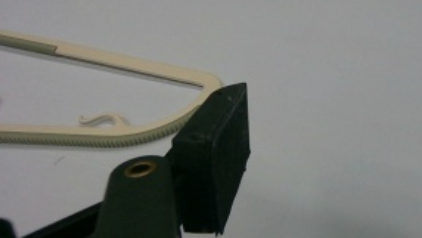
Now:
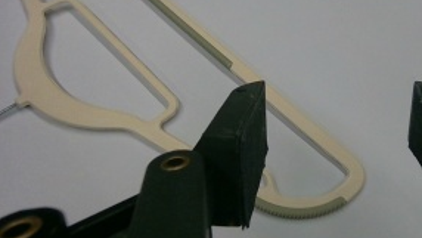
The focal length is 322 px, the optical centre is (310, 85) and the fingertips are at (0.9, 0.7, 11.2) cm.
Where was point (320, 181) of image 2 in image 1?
[175, 102]
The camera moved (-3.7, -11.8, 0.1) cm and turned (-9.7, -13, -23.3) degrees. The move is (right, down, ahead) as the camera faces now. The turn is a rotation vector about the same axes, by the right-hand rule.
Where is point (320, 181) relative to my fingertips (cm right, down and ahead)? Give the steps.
Match in image 1: (175, 102)
Lens distortion: small
Corrected for the turn = (175, 102) rotated by (9.7, 13, 23.3) degrees = (266, 11)
Parallax in y = 11 - 181 = -170 px
Pixels from centre = 11 - 85 = -74 px
Depth = (focal length * move down - pixels from centre * move ahead) / parallax = (322 * (-11.8) - (-74) * 0.1) / (-170) = (-3799.6 - (-7.4)) / (-170) = -3792.2 / (-170) = 22.3 cm
Right of the camera = (x - centre x) * depth / focal length = (320 - 310) * 22.3 / 322 = 0.7 cm
Down from the camera = (y - centre y) * depth / focal length = (181 - 85) * 22.3 / 322 = 6.6 cm
Offset = (right, down, depth) - fingertips = (0.7, 6.6, 22.3) - (0.9, 0.7, 11.2) = (-0.2, 5.9, 11.1) cm
If I closed now, would that point be between the fingertips? no
